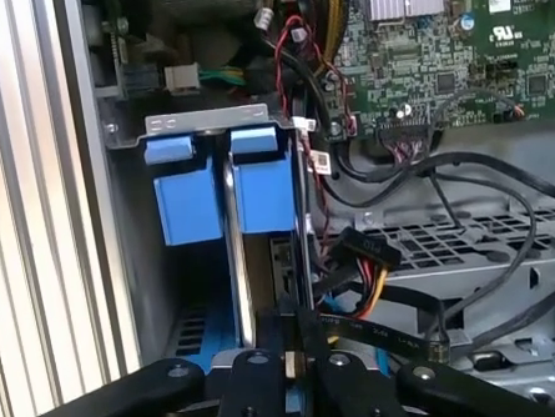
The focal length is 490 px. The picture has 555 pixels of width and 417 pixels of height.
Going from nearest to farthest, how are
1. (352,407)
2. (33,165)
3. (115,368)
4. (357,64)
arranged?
(352,407) < (357,64) < (33,165) < (115,368)

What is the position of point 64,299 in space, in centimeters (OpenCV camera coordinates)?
(-15.5, 6.6, 35.3)

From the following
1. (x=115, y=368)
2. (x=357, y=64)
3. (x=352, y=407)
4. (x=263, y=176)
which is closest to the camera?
(x=352, y=407)

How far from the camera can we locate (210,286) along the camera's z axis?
12.69 inches

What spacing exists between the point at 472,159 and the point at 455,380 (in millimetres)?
246

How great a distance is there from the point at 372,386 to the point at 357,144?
0.775ft

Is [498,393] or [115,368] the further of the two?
[115,368]

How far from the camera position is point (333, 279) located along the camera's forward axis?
19.5cm

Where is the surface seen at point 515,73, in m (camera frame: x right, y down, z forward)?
(0.150, -0.085, 0.312)

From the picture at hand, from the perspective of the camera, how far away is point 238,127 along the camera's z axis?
6.96 inches

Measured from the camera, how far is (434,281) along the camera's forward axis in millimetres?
255

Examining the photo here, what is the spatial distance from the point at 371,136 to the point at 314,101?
0.072 meters

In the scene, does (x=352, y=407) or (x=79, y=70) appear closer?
(x=352, y=407)

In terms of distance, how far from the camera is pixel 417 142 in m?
0.314

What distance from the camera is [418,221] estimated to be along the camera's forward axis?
0.338m

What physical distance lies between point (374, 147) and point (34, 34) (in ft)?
0.770

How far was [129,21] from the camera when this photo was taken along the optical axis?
0.187m

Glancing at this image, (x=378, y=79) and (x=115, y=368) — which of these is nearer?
(x=378, y=79)

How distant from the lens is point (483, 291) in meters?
0.254

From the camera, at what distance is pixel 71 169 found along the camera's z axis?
33.0cm

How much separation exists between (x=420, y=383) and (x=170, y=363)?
54mm

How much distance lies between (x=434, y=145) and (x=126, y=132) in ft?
0.703

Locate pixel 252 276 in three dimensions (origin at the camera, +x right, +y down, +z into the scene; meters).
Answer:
(-0.010, 0.027, 0.197)
